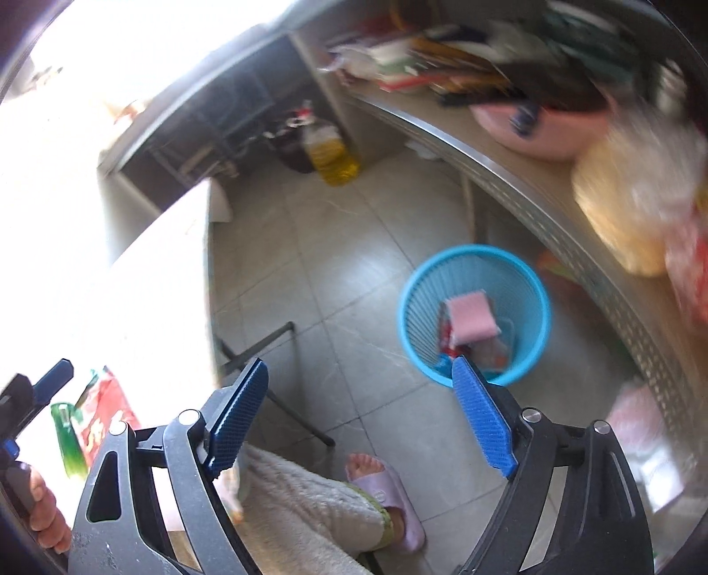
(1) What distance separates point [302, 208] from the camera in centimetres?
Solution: 106.7cm
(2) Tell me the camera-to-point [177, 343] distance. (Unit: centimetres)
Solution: 23.1cm
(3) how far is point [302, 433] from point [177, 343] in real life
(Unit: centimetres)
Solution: 49.7cm
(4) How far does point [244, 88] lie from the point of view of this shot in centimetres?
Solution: 95.8cm
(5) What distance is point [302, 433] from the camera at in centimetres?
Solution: 61.5cm
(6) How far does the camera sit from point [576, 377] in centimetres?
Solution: 42.9cm
